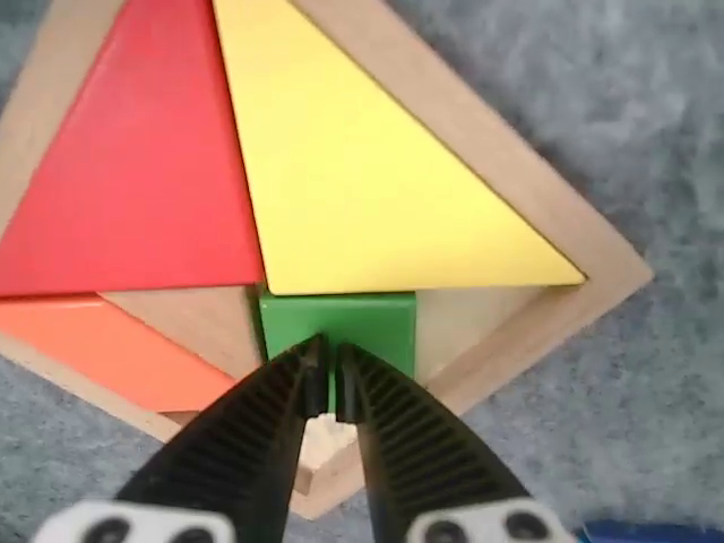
ok so the point at (451, 152) and the point at (576, 388), which one is further away from the camera in this shot
Answer:
point at (576, 388)
ok so the point at (131, 181) and the point at (93, 430), which one is further away from the camera in this shot
Answer:
point at (93, 430)
ok so the point at (79, 498) and the point at (390, 326), which one is further away from the camera in this shot
Answer:
point at (79, 498)
